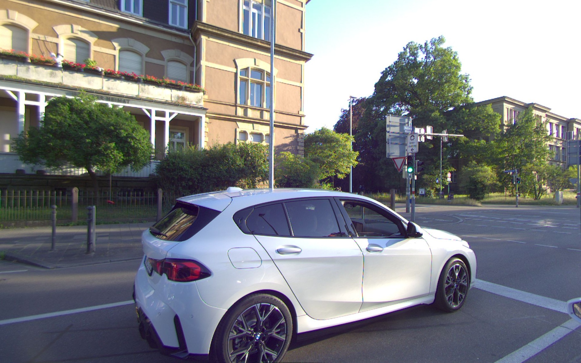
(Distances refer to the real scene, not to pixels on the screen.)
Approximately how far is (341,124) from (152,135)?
167 feet

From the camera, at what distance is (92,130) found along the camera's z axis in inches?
447

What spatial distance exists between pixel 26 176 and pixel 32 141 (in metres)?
3.40

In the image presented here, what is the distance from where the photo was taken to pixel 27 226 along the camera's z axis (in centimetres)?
1006

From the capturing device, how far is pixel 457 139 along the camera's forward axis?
46.9m

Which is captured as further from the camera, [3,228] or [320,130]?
[320,130]

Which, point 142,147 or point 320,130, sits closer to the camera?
point 142,147

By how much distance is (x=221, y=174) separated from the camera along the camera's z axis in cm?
1456

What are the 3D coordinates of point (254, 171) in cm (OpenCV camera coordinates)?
(-202, -66, 1592)

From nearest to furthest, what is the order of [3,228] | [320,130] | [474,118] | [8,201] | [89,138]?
[3,228]
[89,138]
[8,201]
[320,130]
[474,118]

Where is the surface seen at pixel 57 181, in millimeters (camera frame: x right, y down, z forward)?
(-10845, -116, 13747)

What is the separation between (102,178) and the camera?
48.1 feet

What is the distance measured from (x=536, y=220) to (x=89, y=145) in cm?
1977

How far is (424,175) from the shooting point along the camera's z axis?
1690 inches

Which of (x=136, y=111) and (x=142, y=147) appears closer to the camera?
(x=142, y=147)

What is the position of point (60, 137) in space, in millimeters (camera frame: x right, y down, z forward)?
(-8865, -1698, 11377)

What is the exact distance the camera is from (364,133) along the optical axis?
56088 millimetres

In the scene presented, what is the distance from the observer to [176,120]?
18454 mm

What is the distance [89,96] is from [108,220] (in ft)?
16.6

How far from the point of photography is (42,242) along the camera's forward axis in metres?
7.96

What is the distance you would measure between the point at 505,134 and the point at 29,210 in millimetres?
48964

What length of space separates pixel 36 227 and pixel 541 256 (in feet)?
47.5

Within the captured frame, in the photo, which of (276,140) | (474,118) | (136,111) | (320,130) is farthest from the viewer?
(474,118)
